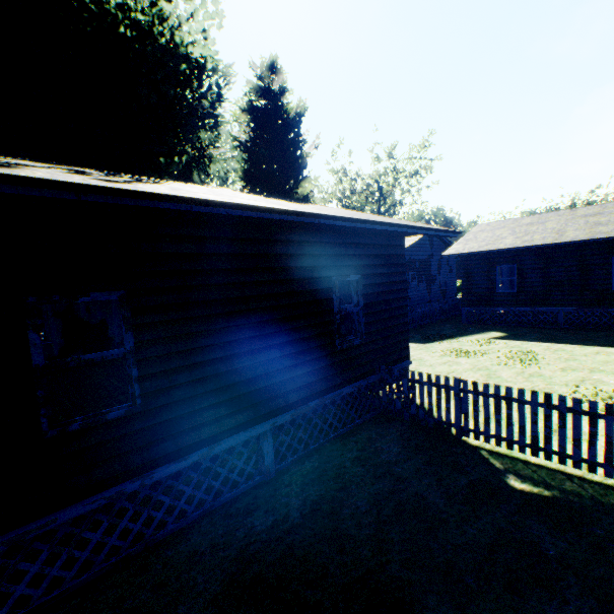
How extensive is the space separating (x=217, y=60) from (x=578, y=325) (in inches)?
937

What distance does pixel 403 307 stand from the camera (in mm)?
8992

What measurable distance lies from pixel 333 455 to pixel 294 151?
49.5ft

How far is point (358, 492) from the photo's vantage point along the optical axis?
17.4 feet

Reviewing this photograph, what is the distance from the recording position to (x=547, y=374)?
1027 centimetres

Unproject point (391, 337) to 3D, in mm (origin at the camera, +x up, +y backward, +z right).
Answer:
(-799, -8578, 2213)

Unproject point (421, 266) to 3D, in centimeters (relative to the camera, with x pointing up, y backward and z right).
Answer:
(303, -2420, 849)

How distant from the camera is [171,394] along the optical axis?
4605 mm

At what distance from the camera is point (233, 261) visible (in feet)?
17.4

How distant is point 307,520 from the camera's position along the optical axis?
4.77 meters

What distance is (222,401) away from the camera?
5173 millimetres

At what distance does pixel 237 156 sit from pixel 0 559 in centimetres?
2878

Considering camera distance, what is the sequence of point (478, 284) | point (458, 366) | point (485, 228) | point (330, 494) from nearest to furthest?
point (330, 494) < point (458, 366) < point (478, 284) < point (485, 228)

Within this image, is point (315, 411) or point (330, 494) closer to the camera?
point (330, 494)

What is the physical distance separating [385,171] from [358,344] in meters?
41.9

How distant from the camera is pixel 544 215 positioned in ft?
69.2

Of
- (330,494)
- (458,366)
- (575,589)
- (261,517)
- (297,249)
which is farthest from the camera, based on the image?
(458,366)

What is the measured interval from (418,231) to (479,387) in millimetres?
5481

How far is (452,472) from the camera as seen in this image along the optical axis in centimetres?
566

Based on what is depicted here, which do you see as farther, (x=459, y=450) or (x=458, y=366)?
(x=458, y=366)

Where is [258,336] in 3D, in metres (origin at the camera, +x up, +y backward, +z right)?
(-0.51, -5.64, -0.85)

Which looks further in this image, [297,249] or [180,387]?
[297,249]

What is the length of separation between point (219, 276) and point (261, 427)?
2661 mm
